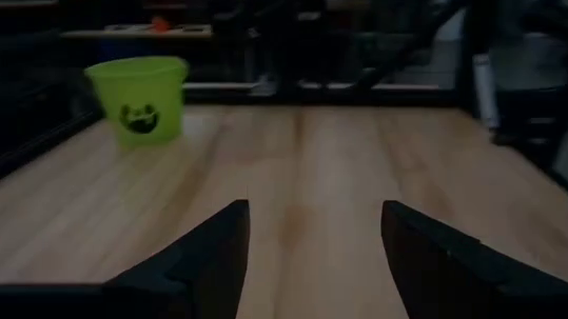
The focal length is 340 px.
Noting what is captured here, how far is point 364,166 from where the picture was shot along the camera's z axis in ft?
1.562

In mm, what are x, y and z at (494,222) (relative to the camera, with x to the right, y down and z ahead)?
(224, 67, 357)

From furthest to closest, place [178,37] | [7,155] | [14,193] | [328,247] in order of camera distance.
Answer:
[178,37] → [7,155] → [14,193] → [328,247]

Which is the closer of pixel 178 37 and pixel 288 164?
pixel 288 164

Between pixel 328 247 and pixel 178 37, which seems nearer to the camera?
pixel 328 247

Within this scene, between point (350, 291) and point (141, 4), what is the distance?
155.44 inches

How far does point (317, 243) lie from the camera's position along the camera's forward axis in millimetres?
335

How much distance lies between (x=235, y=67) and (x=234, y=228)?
3.389 meters

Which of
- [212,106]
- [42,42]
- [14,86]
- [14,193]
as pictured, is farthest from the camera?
[42,42]

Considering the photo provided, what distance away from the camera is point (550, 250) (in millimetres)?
317

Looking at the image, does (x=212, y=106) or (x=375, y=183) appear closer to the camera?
(x=375, y=183)

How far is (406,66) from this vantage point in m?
0.749

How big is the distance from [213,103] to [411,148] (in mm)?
430

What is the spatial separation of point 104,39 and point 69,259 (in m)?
3.142

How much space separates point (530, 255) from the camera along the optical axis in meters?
0.312

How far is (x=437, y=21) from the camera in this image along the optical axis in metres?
0.654

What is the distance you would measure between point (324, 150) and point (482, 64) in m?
0.390

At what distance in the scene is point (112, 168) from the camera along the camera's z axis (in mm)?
486

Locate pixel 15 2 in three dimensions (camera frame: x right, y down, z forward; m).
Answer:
(-2.482, -1.451, 3.153)

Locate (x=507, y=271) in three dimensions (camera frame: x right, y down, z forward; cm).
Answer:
(4.2, 2.1, 6.3)

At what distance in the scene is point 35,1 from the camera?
10.606 feet

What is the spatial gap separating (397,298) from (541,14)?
28.58 inches

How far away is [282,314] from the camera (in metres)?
0.263
